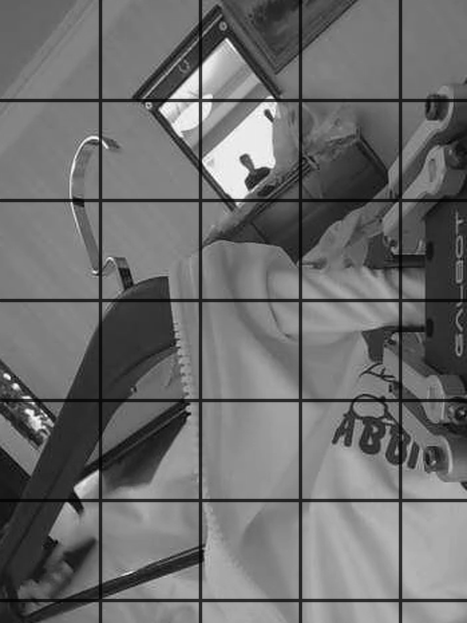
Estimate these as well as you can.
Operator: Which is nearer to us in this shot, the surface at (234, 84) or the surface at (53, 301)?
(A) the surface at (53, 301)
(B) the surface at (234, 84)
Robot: B
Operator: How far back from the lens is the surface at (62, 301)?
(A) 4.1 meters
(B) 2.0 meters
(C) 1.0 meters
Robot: A
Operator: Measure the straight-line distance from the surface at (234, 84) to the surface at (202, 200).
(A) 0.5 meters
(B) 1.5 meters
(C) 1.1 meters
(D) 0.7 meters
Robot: D
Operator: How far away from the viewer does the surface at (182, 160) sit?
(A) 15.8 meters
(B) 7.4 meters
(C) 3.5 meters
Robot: C
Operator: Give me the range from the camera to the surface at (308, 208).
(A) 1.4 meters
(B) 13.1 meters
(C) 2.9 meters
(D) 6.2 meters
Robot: C
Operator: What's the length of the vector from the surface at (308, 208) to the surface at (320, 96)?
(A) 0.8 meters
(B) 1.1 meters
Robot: A
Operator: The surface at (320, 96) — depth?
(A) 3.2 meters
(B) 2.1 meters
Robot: A
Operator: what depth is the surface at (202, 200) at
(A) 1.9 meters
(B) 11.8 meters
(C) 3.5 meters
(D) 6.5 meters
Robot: C
